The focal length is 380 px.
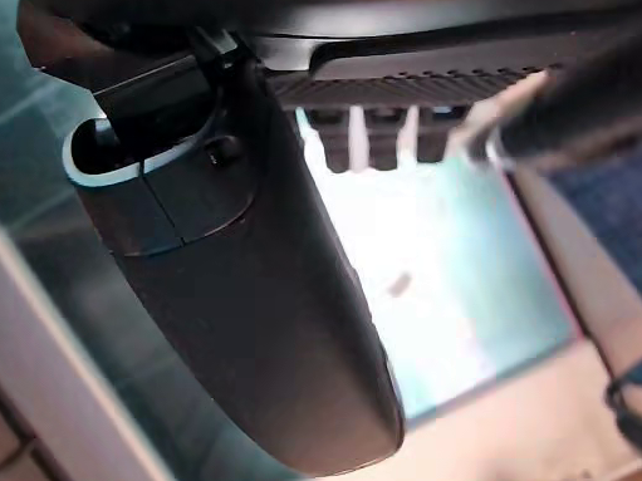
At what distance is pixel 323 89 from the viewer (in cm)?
7.4

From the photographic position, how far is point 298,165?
7.1 centimetres

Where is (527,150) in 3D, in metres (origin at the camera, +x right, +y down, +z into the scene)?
(0.041, -0.018, 0.073)

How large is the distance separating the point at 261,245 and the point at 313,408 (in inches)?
1.83

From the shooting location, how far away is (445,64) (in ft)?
0.205

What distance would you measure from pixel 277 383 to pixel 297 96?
6.2cm

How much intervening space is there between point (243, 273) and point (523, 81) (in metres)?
0.066

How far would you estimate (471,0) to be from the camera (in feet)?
0.160

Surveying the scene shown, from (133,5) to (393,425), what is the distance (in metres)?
0.106

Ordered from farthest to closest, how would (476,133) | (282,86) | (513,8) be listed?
(476,133)
(282,86)
(513,8)

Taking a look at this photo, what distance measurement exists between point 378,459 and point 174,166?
95 mm

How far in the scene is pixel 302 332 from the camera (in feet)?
0.259

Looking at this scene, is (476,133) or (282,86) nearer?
(282,86)

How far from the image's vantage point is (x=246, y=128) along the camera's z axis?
0.201ft

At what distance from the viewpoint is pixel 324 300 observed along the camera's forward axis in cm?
7.8

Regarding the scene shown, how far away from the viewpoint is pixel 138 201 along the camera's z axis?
0.062 meters

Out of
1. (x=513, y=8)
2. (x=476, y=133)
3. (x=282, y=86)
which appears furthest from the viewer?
(x=476, y=133)

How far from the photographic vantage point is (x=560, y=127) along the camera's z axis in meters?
0.065

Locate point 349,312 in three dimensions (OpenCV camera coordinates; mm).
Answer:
(6, 16, 83)

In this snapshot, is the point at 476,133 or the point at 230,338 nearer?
the point at 230,338

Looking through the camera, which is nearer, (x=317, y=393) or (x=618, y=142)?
(x=618, y=142)

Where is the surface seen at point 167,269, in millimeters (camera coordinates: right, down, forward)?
(-27, 5, 69)
